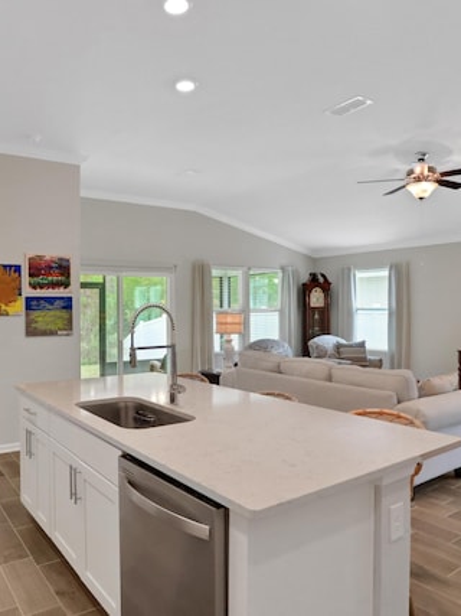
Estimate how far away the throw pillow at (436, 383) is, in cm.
403.7
